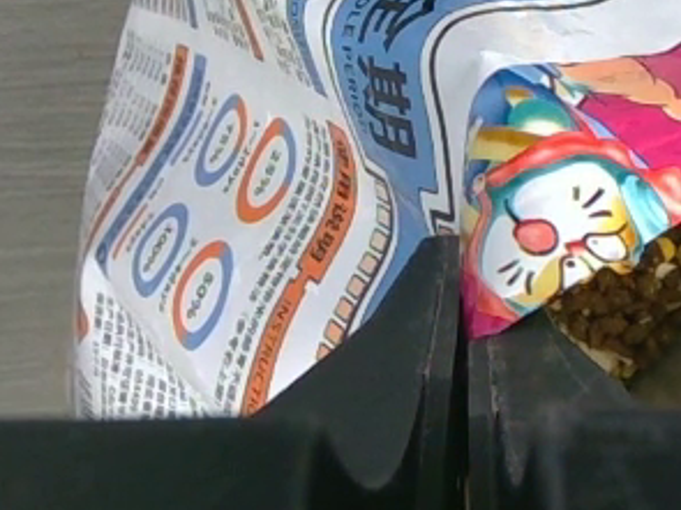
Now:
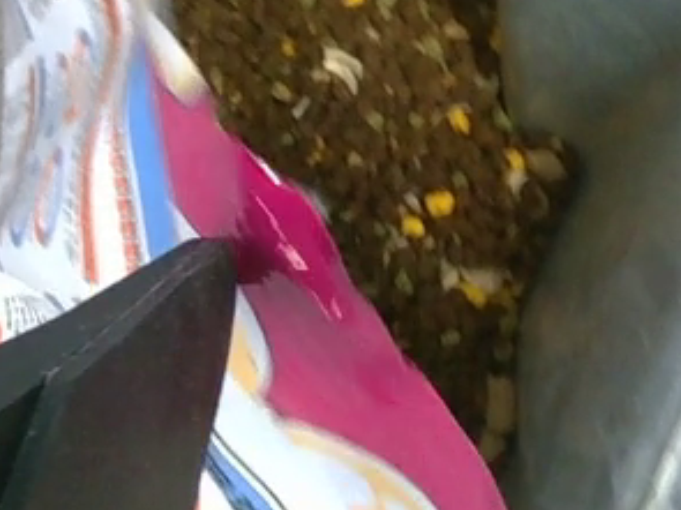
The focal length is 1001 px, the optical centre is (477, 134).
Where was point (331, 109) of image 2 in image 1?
hidden
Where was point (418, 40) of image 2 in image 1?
hidden
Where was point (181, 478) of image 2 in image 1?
on the gripper
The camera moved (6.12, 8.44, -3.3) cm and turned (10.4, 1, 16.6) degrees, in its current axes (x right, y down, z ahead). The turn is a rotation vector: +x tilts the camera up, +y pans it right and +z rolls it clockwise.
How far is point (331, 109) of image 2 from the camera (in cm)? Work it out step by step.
Match in image 1: hidden, so can't triangulate
Estimated depth ≈ 34.9 cm
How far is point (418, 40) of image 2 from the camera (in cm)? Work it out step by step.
Match in image 1: hidden, so can't triangulate
Estimated depth ≈ 35.5 cm
